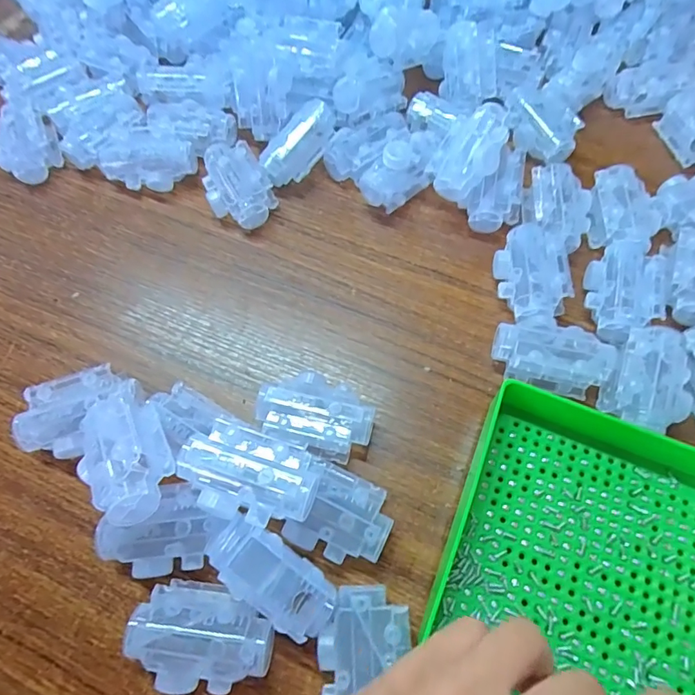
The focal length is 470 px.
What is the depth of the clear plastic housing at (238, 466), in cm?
24.1
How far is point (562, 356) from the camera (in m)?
0.283
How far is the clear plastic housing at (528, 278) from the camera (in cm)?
32.3
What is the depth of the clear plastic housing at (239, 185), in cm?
35.9
